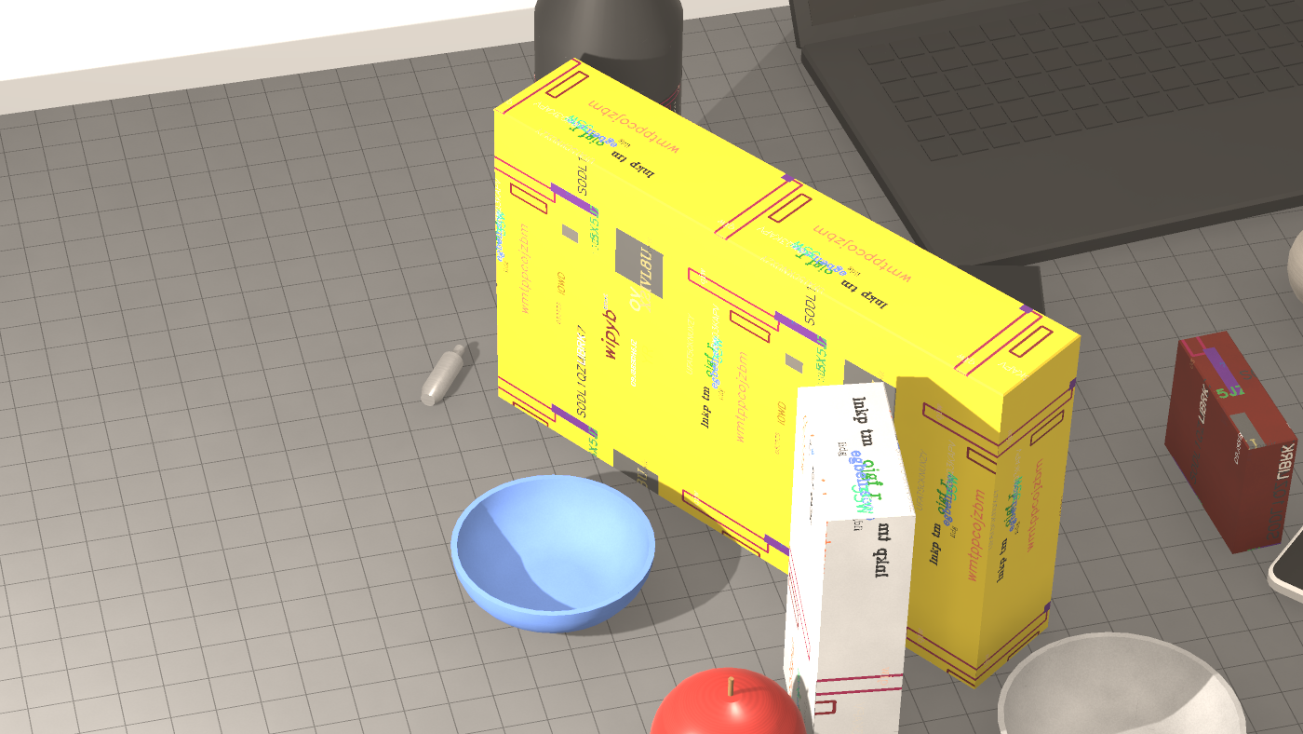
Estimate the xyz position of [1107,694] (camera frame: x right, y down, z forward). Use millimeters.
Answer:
(219, 157, 1853)

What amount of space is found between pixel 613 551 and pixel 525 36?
562 millimetres

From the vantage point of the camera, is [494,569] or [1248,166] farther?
[1248,166]

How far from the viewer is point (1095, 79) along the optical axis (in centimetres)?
221.7

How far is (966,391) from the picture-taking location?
175.5 cm

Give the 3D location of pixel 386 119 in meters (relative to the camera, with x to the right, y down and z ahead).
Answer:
(-0.151, -0.141, 2.200)

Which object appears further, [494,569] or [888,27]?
[888,27]

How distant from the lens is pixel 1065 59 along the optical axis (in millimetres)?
2231

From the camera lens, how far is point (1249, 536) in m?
1.93

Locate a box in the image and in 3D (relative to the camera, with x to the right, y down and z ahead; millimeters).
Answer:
(753, 305), at (48, -29, 1832)

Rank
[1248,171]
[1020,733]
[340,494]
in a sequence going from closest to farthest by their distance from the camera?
[1020,733]
[340,494]
[1248,171]

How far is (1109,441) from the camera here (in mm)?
2000

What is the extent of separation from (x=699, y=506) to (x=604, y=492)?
54mm

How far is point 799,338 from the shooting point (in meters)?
1.82

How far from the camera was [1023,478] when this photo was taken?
1.79m

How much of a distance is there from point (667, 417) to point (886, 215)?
270 mm

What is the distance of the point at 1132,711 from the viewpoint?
184.8cm

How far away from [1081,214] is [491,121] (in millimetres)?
341
